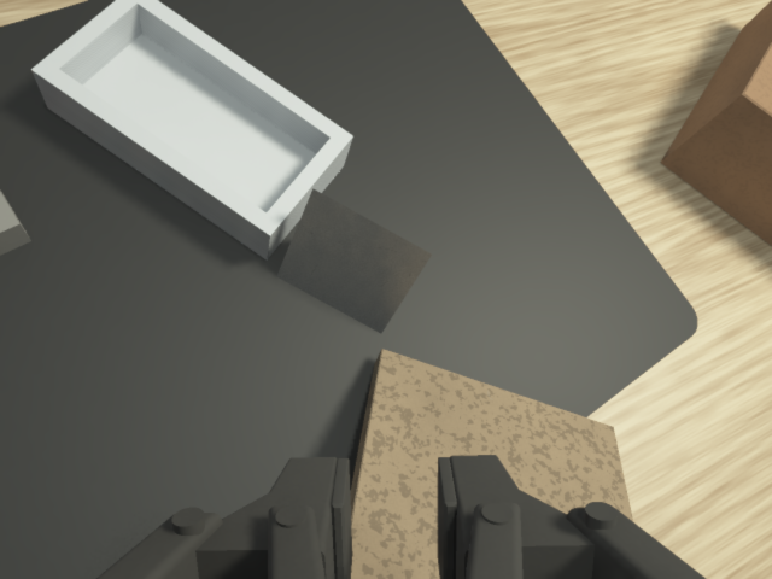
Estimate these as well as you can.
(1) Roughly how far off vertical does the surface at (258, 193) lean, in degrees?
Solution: 90
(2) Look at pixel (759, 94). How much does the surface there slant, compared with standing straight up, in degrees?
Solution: 90
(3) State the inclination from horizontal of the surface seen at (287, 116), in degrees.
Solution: 89
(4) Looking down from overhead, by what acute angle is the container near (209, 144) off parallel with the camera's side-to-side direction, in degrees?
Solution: 33
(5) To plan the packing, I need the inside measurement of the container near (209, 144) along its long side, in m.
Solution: 0.108
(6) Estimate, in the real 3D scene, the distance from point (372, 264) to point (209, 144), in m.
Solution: 0.100
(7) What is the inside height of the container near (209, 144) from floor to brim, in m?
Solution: 0.020
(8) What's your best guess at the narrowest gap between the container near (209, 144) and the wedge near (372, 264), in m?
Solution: 0.006
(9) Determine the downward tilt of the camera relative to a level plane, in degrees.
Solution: 66
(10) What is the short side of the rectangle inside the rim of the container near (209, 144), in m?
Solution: 0.049
